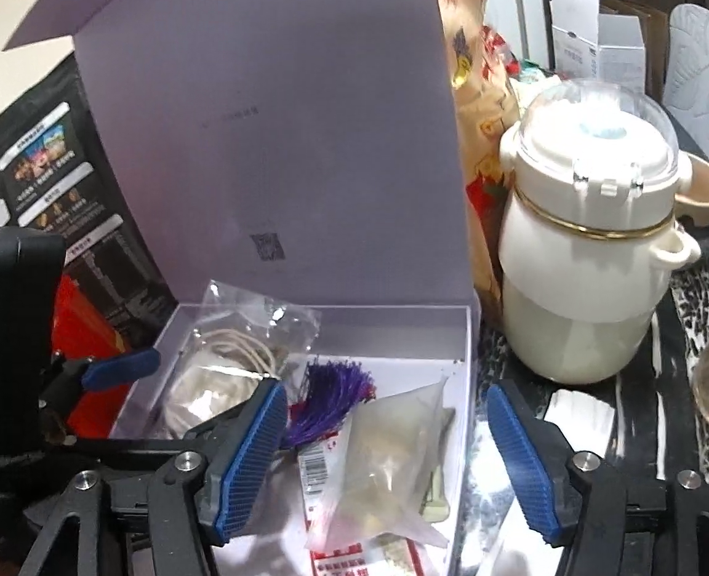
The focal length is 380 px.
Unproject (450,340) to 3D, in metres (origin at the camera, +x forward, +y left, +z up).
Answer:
(0.221, -0.057, -0.032)

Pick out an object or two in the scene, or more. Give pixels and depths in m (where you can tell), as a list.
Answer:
- clear dome lid (648, 122)
- red sachet (371, 572): 0.156 m

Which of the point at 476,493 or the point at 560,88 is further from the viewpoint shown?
the point at 476,493

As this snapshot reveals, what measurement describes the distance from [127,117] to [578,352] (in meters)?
0.29

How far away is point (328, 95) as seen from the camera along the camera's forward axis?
14.7cm

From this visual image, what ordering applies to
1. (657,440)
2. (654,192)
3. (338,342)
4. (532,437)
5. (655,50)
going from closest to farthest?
(532,437) → (654,192) → (657,440) → (338,342) → (655,50)

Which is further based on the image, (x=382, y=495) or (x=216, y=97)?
(x=216, y=97)

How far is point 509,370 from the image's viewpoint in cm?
22.1

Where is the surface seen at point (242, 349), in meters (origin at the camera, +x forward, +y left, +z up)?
(0.223, 0.069, -0.037)

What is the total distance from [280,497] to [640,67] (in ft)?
2.22

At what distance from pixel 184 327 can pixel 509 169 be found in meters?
0.25

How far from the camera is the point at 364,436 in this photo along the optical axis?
0.538 ft

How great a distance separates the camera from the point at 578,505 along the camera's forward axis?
0.06 meters

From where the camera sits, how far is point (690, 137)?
1.150ft

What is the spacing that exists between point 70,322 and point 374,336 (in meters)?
0.21

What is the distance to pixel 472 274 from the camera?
19.5 centimetres

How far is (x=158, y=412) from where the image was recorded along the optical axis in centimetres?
24.4

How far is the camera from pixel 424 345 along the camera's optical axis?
0.23 metres
